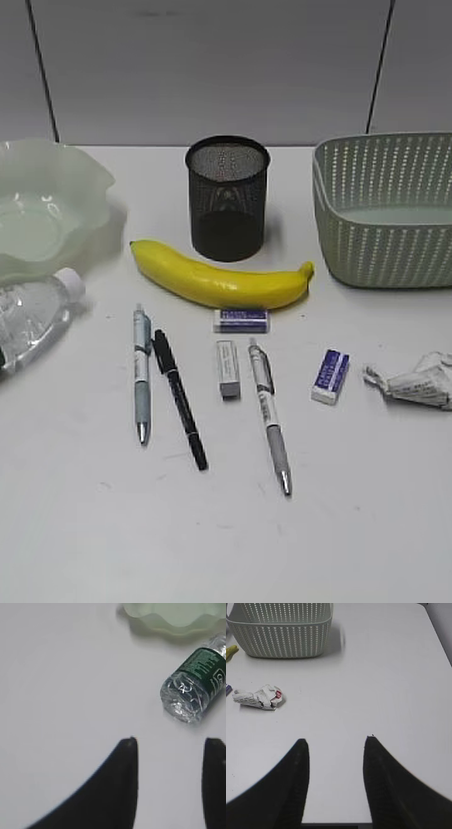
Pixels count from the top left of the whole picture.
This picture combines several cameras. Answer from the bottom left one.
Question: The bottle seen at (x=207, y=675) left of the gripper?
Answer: No

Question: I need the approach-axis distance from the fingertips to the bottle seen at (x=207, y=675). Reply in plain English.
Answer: The bottle seen at (x=207, y=675): 28 centimetres.

